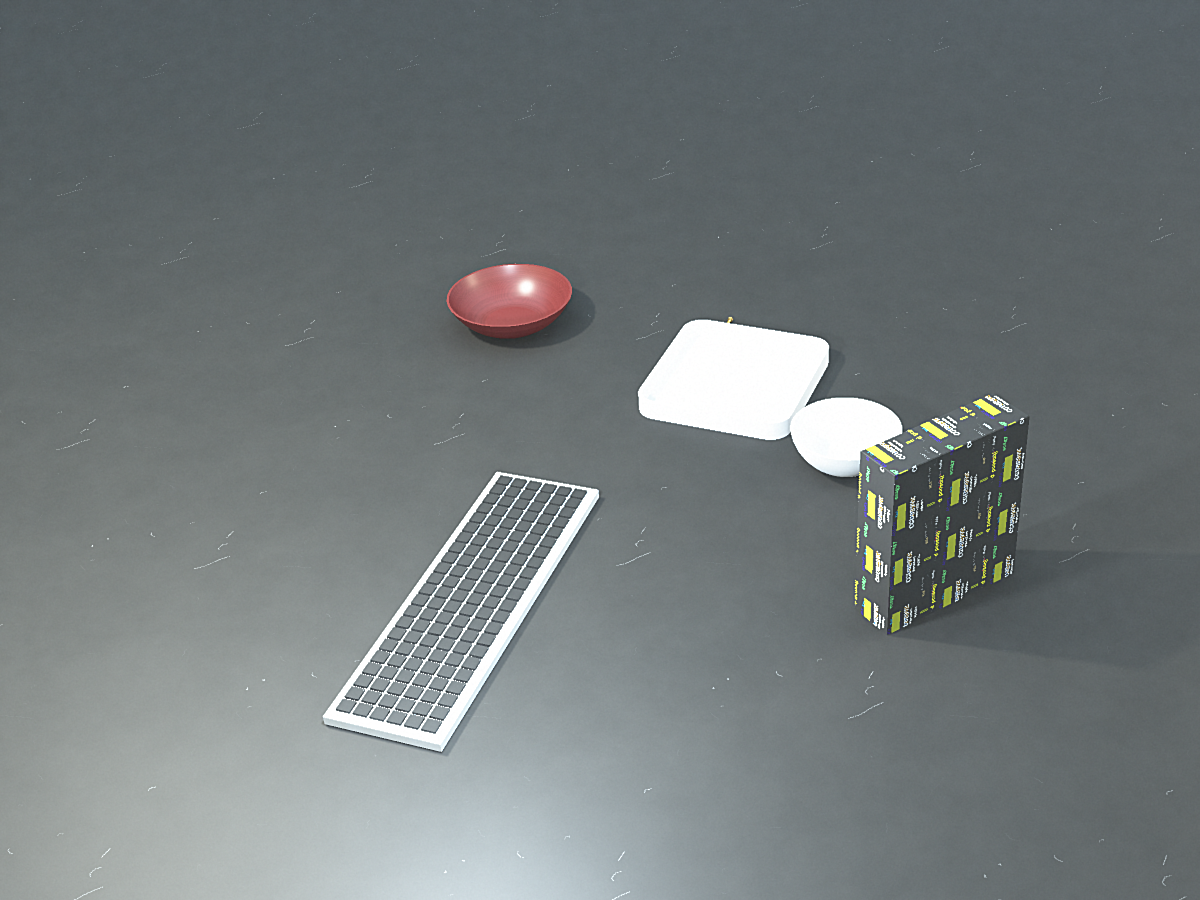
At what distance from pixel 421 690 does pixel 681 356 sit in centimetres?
69.5

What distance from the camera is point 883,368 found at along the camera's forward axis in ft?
7.147

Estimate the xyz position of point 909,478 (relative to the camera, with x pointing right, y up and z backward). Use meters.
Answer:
(0.303, -0.028, -1.656)

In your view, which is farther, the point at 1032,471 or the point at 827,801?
the point at 1032,471

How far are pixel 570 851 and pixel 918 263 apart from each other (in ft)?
3.811

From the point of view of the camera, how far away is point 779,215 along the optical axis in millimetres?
2541

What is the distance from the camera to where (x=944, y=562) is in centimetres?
175.3

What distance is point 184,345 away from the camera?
2332 mm

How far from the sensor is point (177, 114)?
2.992 m

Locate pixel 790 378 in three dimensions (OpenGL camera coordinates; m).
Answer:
(0.244, 0.091, -2.167)

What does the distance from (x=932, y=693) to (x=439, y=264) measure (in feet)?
3.615

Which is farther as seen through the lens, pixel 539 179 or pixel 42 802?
pixel 539 179

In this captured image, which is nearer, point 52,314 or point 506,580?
point 506,580

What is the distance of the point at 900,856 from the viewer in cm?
151.8

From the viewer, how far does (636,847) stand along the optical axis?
1545mm

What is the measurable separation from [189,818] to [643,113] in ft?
5.362

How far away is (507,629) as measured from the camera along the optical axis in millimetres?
1782
